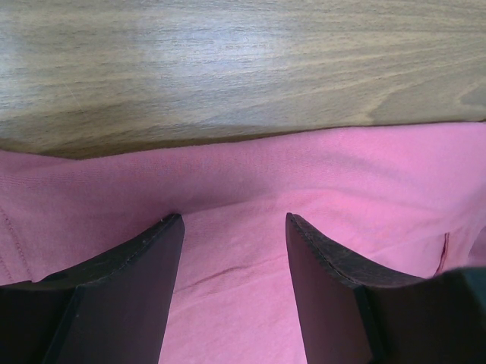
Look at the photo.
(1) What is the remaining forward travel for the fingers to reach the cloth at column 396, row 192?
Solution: 0.065 m
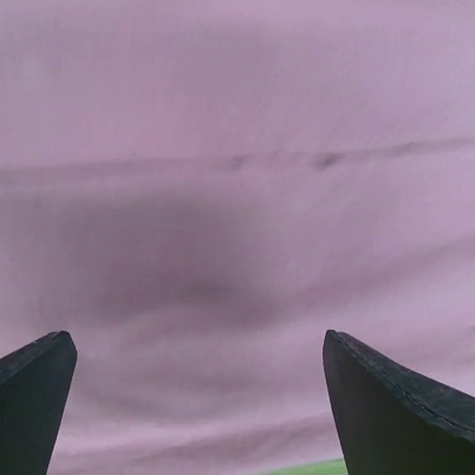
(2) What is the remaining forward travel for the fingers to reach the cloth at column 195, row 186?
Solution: 0.055 m
